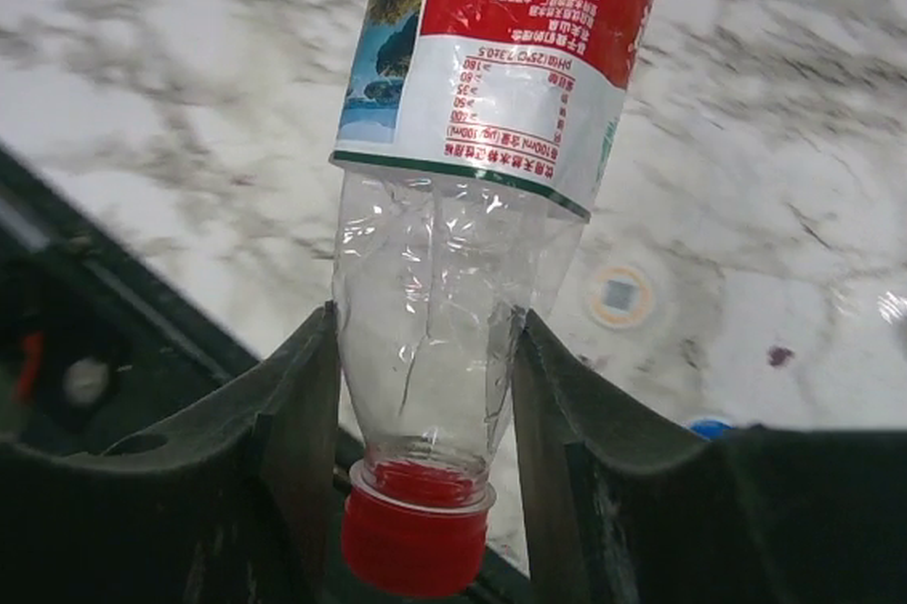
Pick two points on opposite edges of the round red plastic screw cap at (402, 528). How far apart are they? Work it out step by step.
Physical size ~ 2.8 cm
Opposite edges: (345, 518), (484, 543)
Size in the image = sqrt((484 - 345)**2 + (543 - 518)**2) = 141 px
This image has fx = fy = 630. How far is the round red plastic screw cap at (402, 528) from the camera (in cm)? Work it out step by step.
Distance from the camera = focal length * physical size / size in the image = 630 * 2.8 / 141 = 12.5 cm
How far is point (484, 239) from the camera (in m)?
0.12
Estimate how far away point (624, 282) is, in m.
0.28
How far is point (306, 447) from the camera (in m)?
0.11
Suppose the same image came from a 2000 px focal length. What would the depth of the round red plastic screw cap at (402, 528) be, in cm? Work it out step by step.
Distance from the camera = focal length * physical size / size in the image = 2000 * 2.8 / 141 = 39.7 cm
